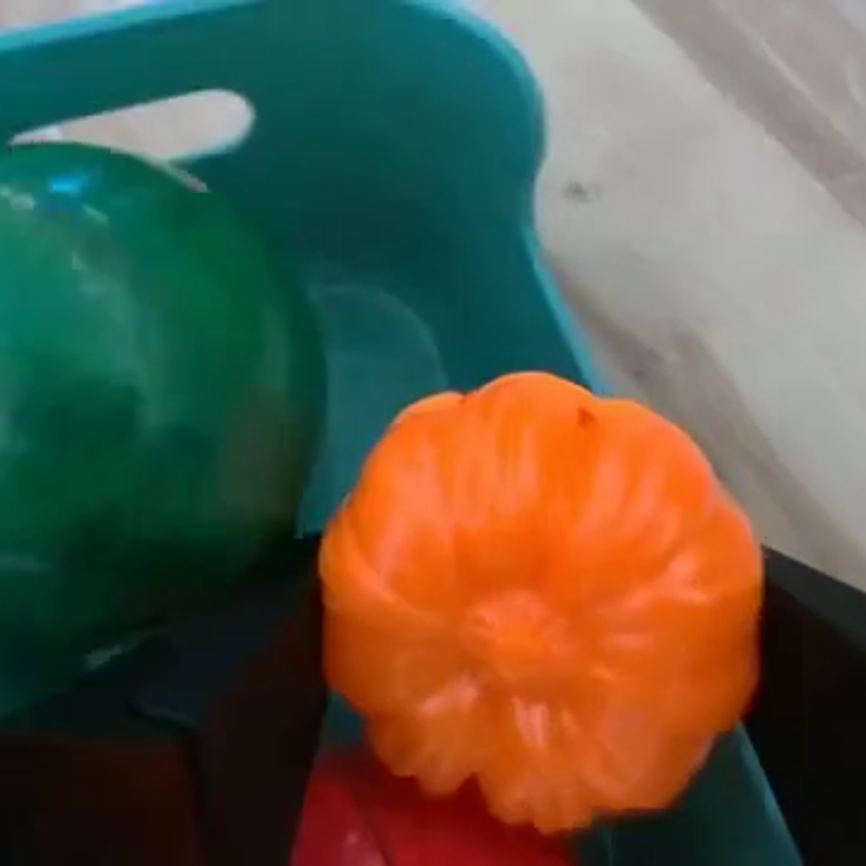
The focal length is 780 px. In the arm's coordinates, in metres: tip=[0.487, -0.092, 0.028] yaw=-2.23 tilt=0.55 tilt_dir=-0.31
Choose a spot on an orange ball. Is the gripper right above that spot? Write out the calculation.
Orange ball: pixel (542, 590)
Going straight down, the gripper lands at: (535, 576)
Error right in the image: about 0.005 m
Error up in the image: about -0.001 m
Image right, in the arm's axes = (cos(yaw), sin(yaw)) = (cos(-2.23), sin(-2.23)) = (-0.612, -0.790)
Image up, in the arm's axes = (-sin(yaw), cos(yaw)) = (0.790, -0.612)
Move = error right * image right + error up * image up = 0.005 * (-0.612, -0.790) + (-0.001) * (0.790, -0.612) = (-0.004, -0.003) m
Goal = tip + move = (0.487, -0.092) + (-0.004, -0.003) = (0.483, -0.095) m
Distance to move = sqrt((-0.004)^2 + (-0.003)^2) = 0.005 m
Lined up (within 0.02 m)? 0.005 < 0.02, so yes
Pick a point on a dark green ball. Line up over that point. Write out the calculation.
Dark green ball: pixel (51, 388)
Going straight down, the gripper lands at: (535, 576)
Error right in the image: about -0.046 m
Error up in the image: about 0.020 m
Image right, in the arm's axes = (cos(yaw), sin(yaw)) = (cos(-2.23), sin(-2.23)) = (-0.612, -0.790)
Image up, in the arm's axes = (-sin(yaw), cos(yaw)) = (0.790, -0.612)
Move = error right * image right + error up * image up = -0.046 * (-0.612, -0.790) + 0.020 * (0.790, -0.612) = (0.044, 0.024) m
Goal = tip + move = (0.487, -0.092) + (0.044, 0.024) = (0.531, -0.068) m
Distance to move = sqrt(0.044^2 + 0.024^2) = 0.050 m
Lined up already (within 0.02 m)? 0.050 >= 0.02, so no
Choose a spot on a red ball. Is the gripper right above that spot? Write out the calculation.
Red ball: pixel (412, 826)
Going straight down, the gripper lands at: (535, 576)
Error right in the image: about -0.012 m
Error up in the image: about -0.028 m
Image right, in the arm's axes = (cos(yaw), sin(yaw)) = (cos(-2.23), sin(-2.23)) = (-0.612, -0.790)
Image up, in the arm's axes = (-sin(yaw), cos(yaw)) = (0.790, -0.612)
Move = error right * image right + error up * image up = -0.012 * (-0.612, -0.790) + (-0.028) * (0.790, -0.612) = (-0.015, 0.027) m
Goal = tip + move = (0.487, -0.092) + (-0.015, 0.027) = (0.472, -0.065) m
Distance to move = sqrt((-0.015)^2 + 0.027^2) = 0.031 m
Lined up (within 0.02 m)? 0.031 >= 0.02, so no
